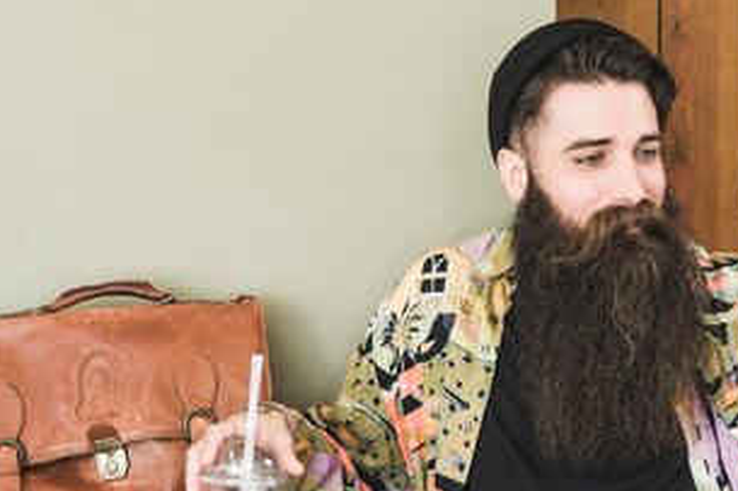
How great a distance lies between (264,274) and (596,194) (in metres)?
0.52

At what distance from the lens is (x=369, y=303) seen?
257cm

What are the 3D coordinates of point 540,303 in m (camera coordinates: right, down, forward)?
(0.23, 0.08, 2.35)

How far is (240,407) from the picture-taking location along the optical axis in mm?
2338

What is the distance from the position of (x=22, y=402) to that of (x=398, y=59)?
723 mm

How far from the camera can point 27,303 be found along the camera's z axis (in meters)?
2.57

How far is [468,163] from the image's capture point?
2.57m

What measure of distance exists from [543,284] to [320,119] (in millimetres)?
437

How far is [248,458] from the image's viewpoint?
6.79 ft

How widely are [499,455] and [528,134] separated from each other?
432 mm

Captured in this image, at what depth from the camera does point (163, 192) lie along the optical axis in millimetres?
2572

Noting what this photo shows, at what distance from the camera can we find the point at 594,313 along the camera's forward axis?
91.5 inches

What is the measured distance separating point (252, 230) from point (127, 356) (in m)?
0.33

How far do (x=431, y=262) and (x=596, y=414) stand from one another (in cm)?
33

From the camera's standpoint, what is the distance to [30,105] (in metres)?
2.57

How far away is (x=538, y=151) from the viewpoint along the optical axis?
2.37 metres

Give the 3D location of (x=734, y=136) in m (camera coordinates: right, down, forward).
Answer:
(0.59, -0.17, 2.88)

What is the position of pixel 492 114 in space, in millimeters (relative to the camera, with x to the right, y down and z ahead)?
(166, -176, 2415)
